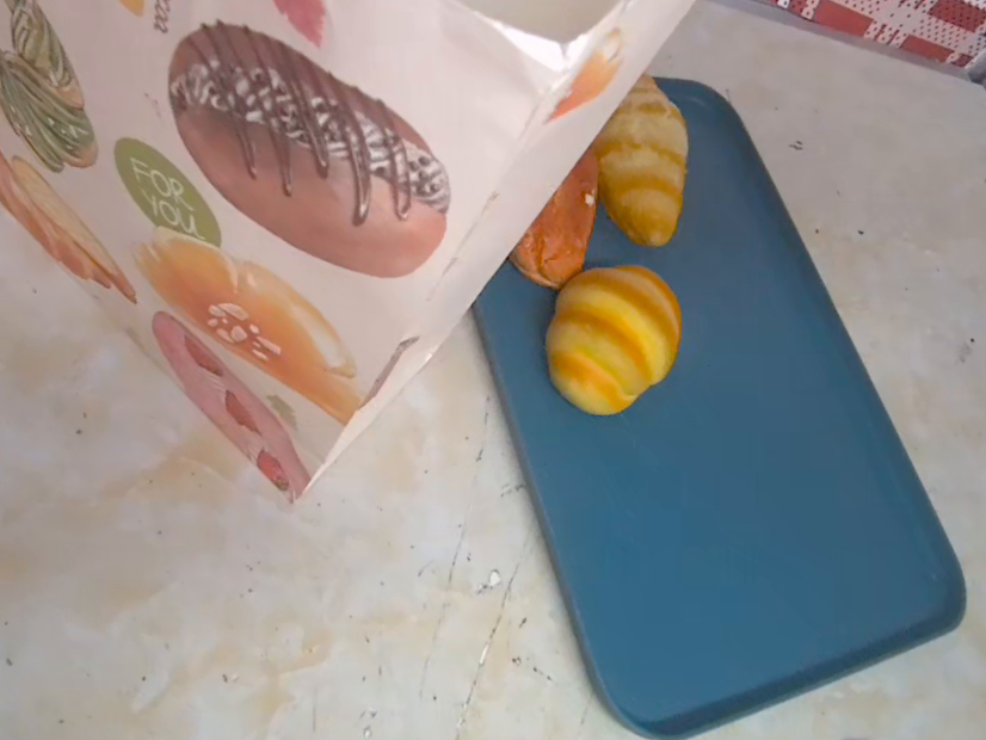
How wide is the striped yellow bun at pixel [617, 324] where the fingers would close on it? Tell me briefly.
Around 6.9 centimetres, I'd say.

Calculate the distance from the blue tray at pixel [752, 557] to the striped yellow bun at pixel [617, 324]. Tell me briefly.
Straight line: 14.3 centimetres.

At what distance from the camera does the striped yellow bun at pixel [617, 324] appear? Tell me briefly.
Looks like 41.6 centimetres.

